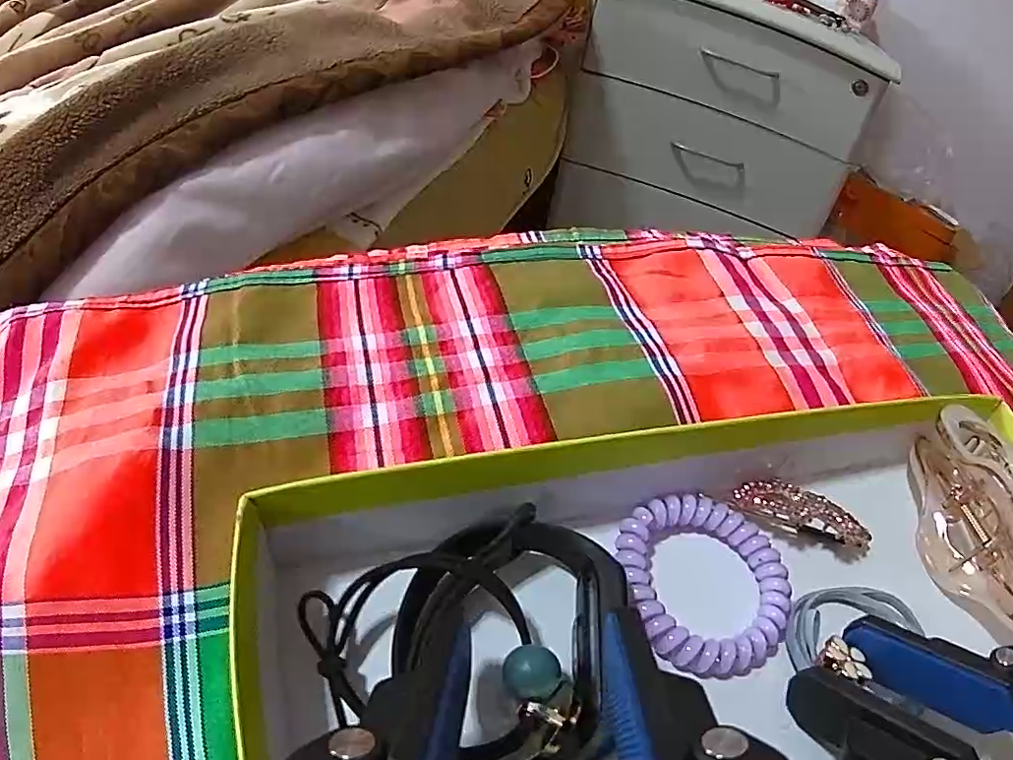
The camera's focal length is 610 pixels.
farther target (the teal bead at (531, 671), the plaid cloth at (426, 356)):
The plaid cloth
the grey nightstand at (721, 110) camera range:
65 centimeters
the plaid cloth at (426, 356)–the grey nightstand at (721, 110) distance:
69 centimeters
